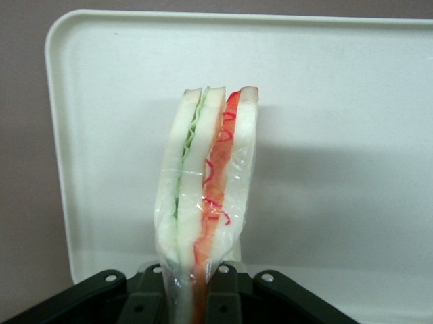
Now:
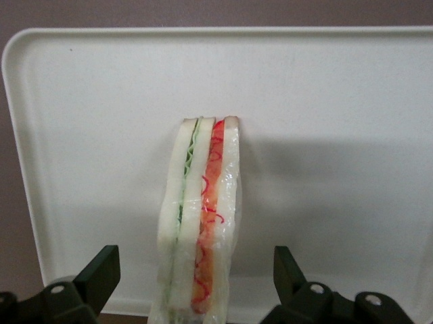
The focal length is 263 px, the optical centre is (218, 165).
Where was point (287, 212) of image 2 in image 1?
[326, 204]
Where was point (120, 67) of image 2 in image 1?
[167, 52]
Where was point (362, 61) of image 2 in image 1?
[410, 54]
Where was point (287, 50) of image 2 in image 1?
[337, 41]
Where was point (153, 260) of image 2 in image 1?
hidden
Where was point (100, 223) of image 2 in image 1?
[134, 213]
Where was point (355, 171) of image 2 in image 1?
[396, 163]
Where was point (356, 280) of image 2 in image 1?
[390, 273]
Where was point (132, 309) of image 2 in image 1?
hidden
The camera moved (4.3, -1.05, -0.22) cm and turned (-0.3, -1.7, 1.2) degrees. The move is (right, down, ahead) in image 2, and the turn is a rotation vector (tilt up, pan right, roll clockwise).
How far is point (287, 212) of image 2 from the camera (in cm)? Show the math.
Same point in image 1: (326, 204)
Lens distortion: small
Corrected for the turn = (326, 204) rotated by (0.3, 1.7, -1.2) degrees = (336, 201)
Parallax in x = 336 - 287 = 49 px
Pixels from centre = 336 - 218 = 118 px
Depth = (focal length × move right - pixels from centre × move ahead) / parallax = (263 × 4.3 - 118 × (-0.22)) / 49 = (1130.9 - (-25.96)) / 49 = 1156.86 / 49 = 23.6 cm
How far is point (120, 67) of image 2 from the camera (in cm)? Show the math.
Same point in image 1: (167, 52)
Lens distortion: small
Corrected for the turn = (167, 52) rotated by (0.3, 1.7, -1.2) degrees = (173, 52)
Parallax in x = 173 - 120 = 53 px
Pixels from centre = 173 - 218 = -45 px
Depth = (focal length × move right - pixels from centre × move ahead) / parallax = (263 × 4.3 - (-45) × (-0.22)) / 53 = (1130.9 - 9.9) / 53 = 1121 / 53 = 21.2 cm
